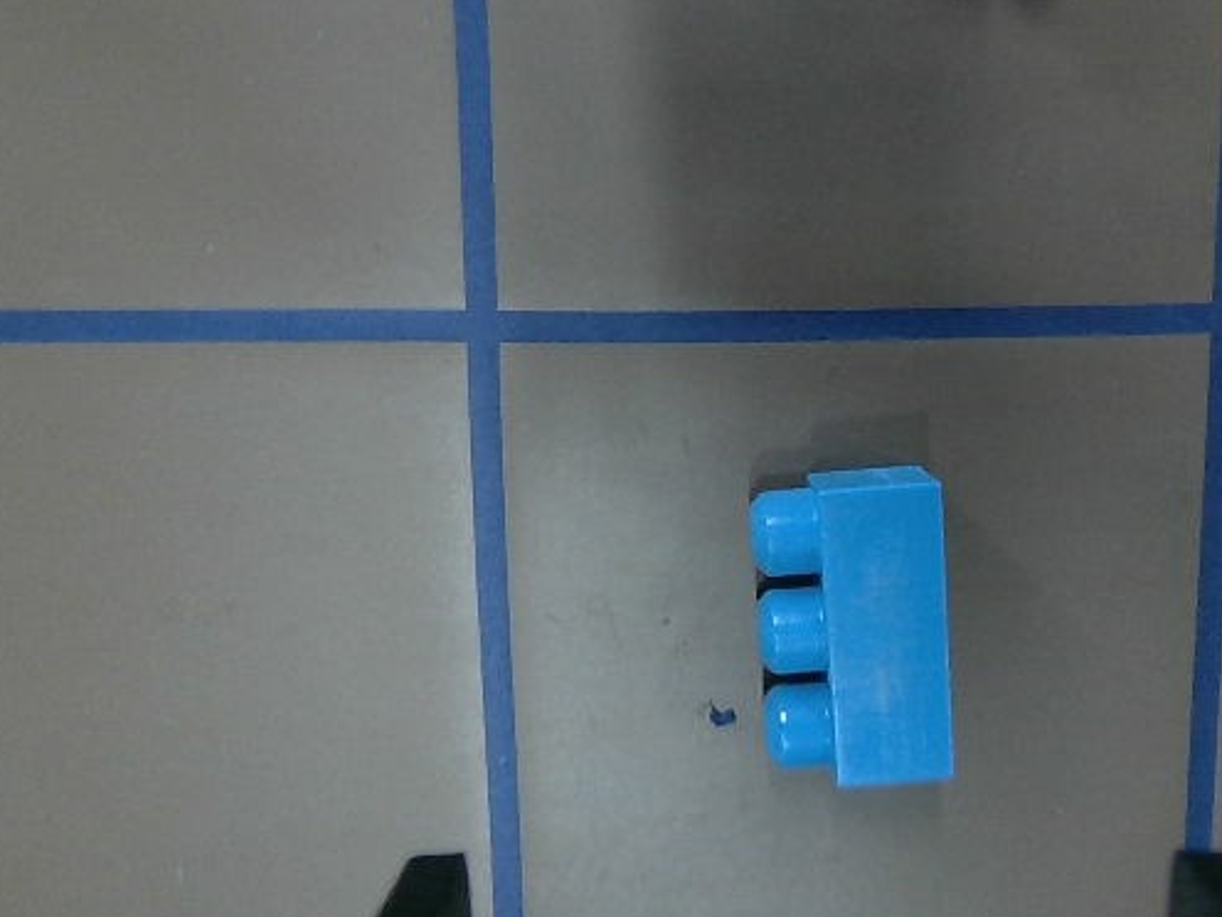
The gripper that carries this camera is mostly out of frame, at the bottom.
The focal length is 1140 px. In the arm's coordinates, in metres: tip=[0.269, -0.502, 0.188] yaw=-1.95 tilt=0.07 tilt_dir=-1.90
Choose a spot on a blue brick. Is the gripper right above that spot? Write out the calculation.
Blue brick: at (861, 531)
Where the gripper would land: (735, 569)
Gap right in the image ≈ 0.036 m
Gap up in the image ≈ 0.017 m
Image right, in the arm's axes = (cos(yaw), sin(yaw)) = (cos(-1.95), sin(-1.95)) = (-0.370, -0.929)
Image up, in the arm's axes = (-sin(yaw), cos(yaw)) = (0.929, -0.370)
Move = gap right × image right + gap up × image up = 0.036 × (-0.370, -0.929) + 0.017 × (0.929, -0.370) = (0.002, -0.040) m
New position = tip + move = (0.269, -0.502) + (0.002, -0.040) = (0.271, -0.542) m
Length of the move = √(0.002² + (-0.040)²) = 0.040 m
Lined up (within 0.02 m)? 0.040 ≥ 0.02, so no
